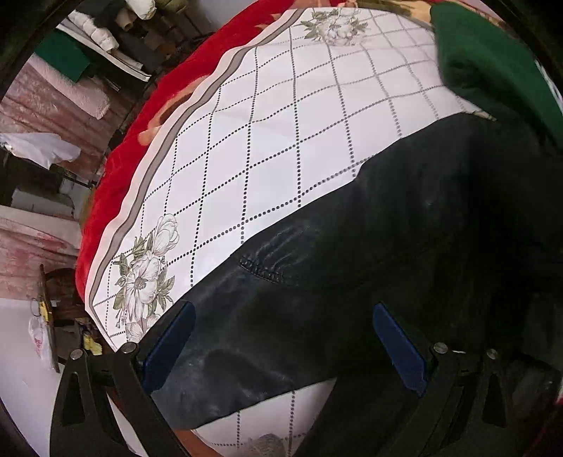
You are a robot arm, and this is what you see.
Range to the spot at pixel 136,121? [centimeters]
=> 29.9cm or so.
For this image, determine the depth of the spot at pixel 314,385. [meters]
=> It's about 0.153m away.
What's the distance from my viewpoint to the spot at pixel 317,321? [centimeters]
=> 16.1cm, roughly.
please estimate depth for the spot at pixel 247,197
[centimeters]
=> About 21.8cm from the camera.
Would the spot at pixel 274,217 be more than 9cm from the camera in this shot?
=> yes
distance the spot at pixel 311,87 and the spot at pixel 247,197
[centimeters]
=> Approximately 16.4cm.
